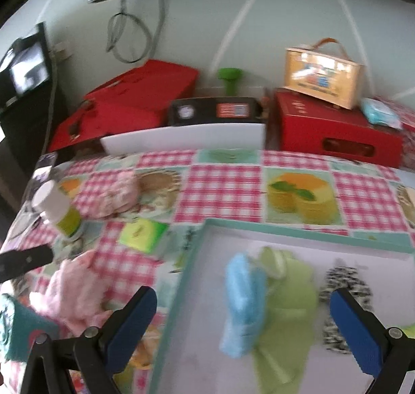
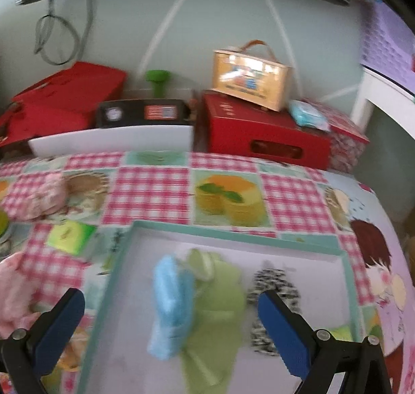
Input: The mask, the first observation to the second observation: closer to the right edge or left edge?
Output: Left edge
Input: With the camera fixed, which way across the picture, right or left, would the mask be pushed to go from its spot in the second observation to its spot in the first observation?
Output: Right
